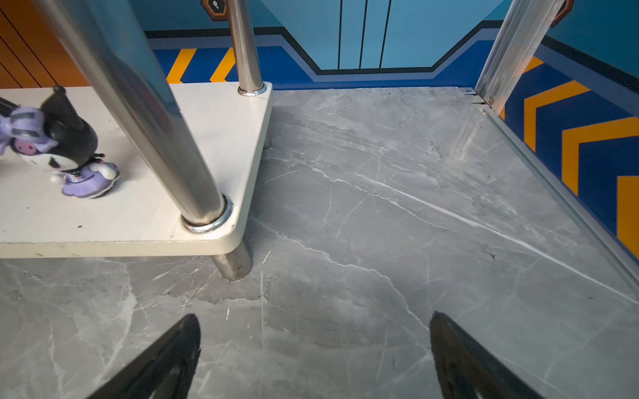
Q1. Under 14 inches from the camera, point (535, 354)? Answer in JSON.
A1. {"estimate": true}

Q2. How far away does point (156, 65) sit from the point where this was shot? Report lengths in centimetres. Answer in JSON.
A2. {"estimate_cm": 8.8}

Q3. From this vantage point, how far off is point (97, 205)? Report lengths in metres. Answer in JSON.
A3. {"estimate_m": 0.148}

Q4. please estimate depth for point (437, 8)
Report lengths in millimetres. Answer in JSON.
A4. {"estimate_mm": 348}

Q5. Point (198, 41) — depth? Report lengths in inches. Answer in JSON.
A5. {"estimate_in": 14.7}

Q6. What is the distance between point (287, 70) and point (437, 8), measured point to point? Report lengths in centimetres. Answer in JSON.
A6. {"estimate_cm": 24.8}

